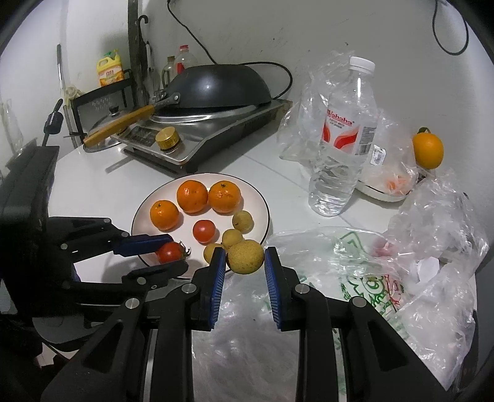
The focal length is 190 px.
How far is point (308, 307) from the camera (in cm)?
6.5
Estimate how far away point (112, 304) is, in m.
0.092
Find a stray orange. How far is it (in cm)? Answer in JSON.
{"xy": [163, 212], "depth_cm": 22.3}
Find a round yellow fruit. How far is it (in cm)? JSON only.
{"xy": [246, 256], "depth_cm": 11.7}
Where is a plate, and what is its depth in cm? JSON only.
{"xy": [253, 201], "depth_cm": 26.1}
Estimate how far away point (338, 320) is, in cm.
6.1
